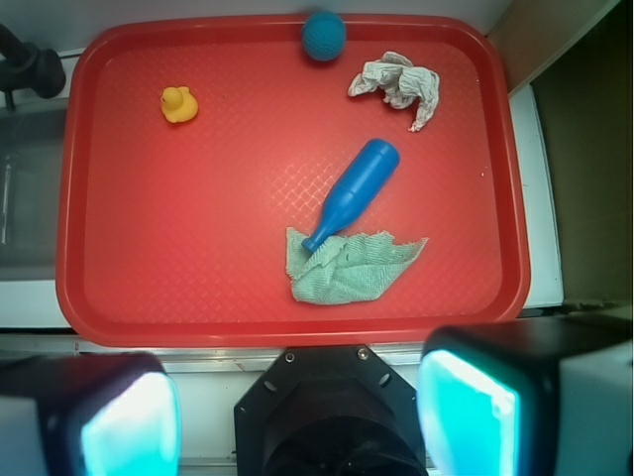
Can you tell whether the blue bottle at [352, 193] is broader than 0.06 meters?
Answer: No
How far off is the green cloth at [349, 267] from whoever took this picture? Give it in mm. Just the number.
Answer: 263
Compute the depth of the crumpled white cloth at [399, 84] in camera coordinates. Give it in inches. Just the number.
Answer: 10.5
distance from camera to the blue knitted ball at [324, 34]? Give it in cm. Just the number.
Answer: 27.3
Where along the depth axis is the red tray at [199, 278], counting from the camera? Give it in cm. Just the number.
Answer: 28.2
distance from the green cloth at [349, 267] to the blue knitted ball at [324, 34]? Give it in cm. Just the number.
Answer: 20.0
